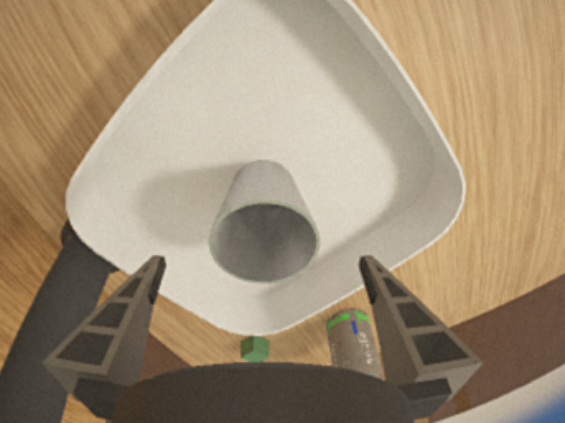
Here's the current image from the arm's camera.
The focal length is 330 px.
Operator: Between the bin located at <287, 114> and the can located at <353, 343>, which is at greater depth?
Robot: the can
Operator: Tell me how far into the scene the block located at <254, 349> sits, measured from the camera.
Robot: 45.9cm
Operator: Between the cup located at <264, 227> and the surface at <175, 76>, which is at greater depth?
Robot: the cup located at <264, 227>
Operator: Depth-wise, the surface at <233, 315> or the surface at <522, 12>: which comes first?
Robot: the surface at <522, 12>
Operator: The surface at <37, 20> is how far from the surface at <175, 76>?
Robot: 15.2cm
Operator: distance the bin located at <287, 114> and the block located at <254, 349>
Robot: 34.4cm
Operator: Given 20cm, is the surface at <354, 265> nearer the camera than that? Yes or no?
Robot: no
